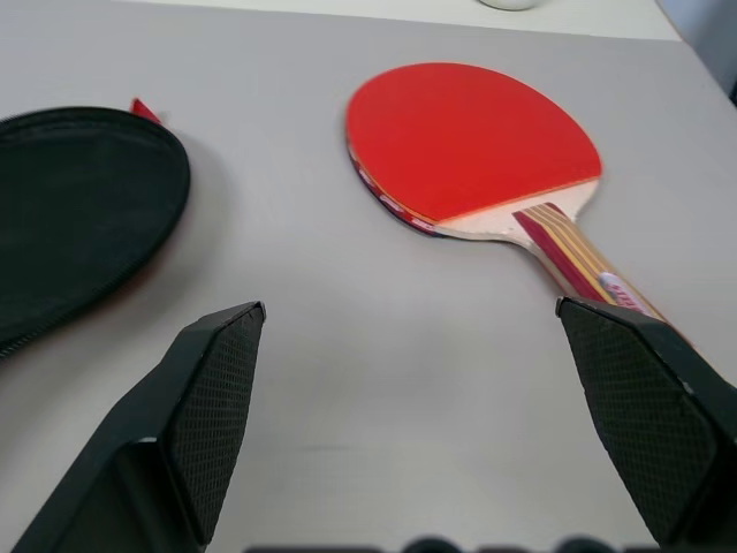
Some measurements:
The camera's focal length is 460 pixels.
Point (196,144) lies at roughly 28.5 centimetres from the camera.
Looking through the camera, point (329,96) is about 33.1 centimetres away.
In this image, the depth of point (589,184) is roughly 28.6 centimetres.
